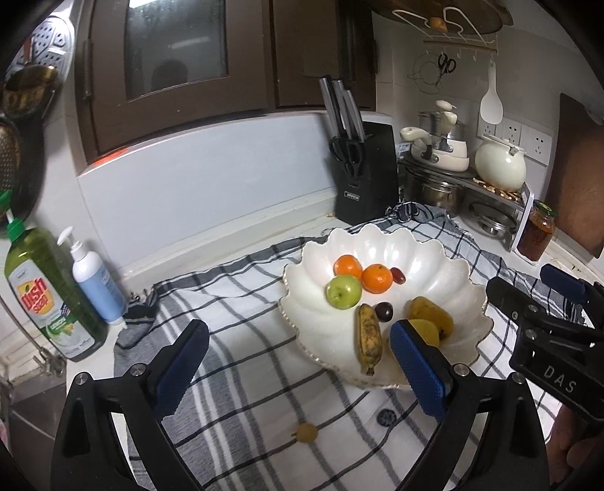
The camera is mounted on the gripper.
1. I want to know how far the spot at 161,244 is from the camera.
About 14.7 inches.
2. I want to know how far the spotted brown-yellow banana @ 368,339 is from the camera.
About 9.9 inches.
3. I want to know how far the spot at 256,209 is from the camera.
About 18.4 inches.
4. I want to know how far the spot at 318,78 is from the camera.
About 17.7 inches.
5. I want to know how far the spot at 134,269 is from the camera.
About 13.9 inches.
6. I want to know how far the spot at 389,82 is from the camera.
About 20.2 inches.
